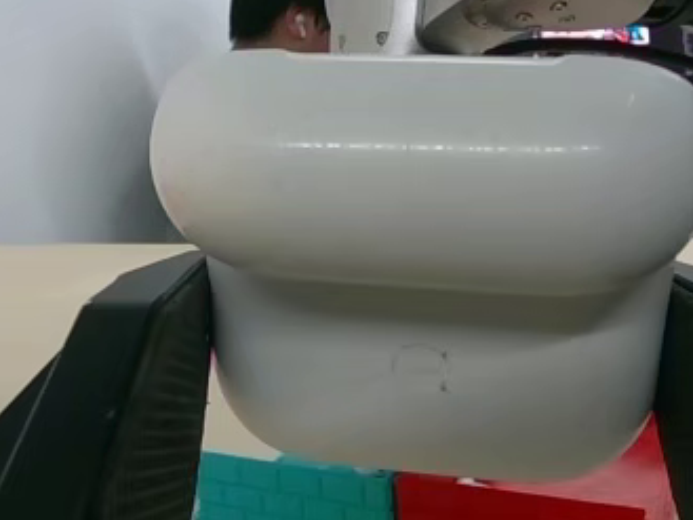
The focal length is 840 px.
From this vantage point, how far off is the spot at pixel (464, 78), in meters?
0.078 meters.
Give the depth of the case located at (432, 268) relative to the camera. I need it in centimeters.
7.8 centimeters.
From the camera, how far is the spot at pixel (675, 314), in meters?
0.087 meters.
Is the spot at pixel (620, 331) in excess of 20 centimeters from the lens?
Nope.
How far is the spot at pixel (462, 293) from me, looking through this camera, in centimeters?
8.5 centimeters.
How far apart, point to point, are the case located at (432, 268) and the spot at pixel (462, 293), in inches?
0.3 inches.
